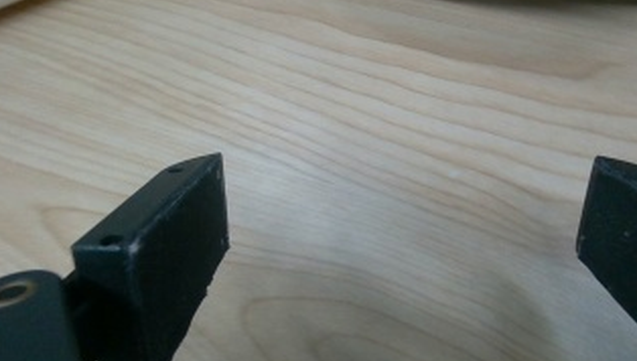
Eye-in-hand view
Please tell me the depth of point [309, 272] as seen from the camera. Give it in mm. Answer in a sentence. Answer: In camera coordinates, point [309, 272] has a depth of 126 mm.
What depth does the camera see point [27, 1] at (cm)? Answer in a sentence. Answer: The z-distance from the camera to point [27, 1] is 21.6 cm.
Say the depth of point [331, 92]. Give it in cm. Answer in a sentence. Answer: The distance from the camera to point [331, 92] is 15.9 cm.
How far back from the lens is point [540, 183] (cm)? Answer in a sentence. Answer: The distance from the camera to point [540, 183] is 12.9 cm.
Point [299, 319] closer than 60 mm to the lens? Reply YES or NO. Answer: NO.
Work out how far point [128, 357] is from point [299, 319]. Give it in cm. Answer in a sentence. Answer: distance from point [128, 357] to point [299, 319] is roughly 5.6 cm
